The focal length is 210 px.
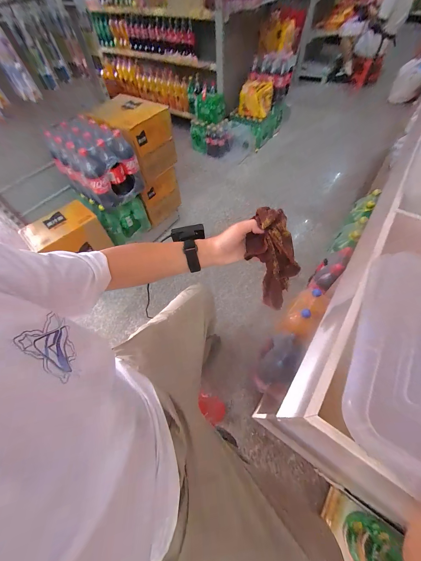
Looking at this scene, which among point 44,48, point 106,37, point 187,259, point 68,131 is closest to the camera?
point 187,259

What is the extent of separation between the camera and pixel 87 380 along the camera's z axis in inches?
10.99

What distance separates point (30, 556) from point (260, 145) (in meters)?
2.636

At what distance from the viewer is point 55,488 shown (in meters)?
0.186

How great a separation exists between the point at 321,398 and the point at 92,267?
42.2cm

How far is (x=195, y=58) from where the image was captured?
1.708m

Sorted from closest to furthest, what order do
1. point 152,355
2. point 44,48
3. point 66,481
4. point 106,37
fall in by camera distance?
point 66,481
point 152,355
point 44,48
point 106,37

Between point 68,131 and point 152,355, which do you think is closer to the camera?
point 152,355

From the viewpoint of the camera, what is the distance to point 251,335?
1.149m

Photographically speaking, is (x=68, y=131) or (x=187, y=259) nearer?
(x=187, y=259)

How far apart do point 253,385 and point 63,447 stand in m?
0.947

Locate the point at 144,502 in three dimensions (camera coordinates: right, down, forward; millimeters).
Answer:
(-101, 343, 331)

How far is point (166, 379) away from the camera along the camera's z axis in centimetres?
57.8

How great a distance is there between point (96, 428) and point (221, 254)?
1.046 feet

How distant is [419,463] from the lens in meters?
0.256

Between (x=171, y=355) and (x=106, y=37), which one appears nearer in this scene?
(x=171, y=355)

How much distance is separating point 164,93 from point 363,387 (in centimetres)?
261.0

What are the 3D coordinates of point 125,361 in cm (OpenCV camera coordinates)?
(-20.6, 19.4, 51.7)

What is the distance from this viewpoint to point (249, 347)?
1.120 meters

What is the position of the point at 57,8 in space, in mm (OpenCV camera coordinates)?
(-469, -834, 659)

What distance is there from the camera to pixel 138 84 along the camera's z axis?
1909 millimetres

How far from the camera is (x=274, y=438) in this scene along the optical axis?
89.3 cm

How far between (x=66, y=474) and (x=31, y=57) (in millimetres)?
1204
